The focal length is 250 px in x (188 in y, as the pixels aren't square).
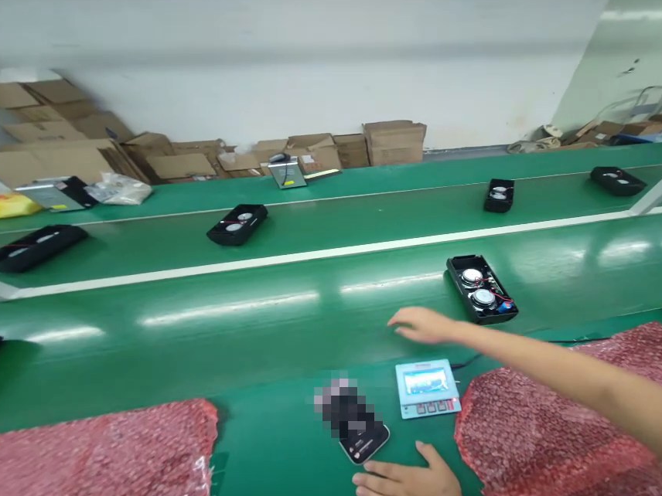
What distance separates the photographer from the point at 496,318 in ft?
1.60

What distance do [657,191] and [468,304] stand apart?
895mm

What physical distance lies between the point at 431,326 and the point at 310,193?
102.3 cm

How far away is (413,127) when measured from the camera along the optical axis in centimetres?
248.0

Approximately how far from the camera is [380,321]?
612 mm

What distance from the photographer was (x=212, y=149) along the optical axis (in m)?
3.32

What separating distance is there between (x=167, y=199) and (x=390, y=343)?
55.83 inches

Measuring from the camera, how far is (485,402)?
39.7 cm

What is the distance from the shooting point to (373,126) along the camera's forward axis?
2497 millimetres

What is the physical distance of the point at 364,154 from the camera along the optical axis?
2.96m

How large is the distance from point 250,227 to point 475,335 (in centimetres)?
83.6

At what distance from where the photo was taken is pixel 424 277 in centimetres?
66.9

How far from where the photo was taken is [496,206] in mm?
794

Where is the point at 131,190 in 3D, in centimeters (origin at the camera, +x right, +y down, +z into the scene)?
(-88.7, -35.9, 144.4)

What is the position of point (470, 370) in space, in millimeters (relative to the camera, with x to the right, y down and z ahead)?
(268, 321, 432)

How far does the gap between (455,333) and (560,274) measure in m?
0.48

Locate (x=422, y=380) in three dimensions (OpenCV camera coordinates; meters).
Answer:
(0.165, 0.319, 0.424)

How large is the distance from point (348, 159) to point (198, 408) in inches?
127.77
